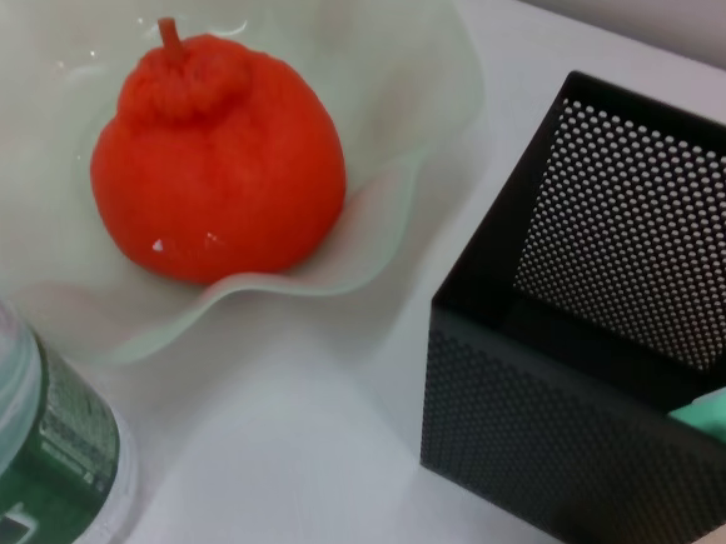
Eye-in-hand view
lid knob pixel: Lid knob not found.
orange (x, y): (x=214, y=161)
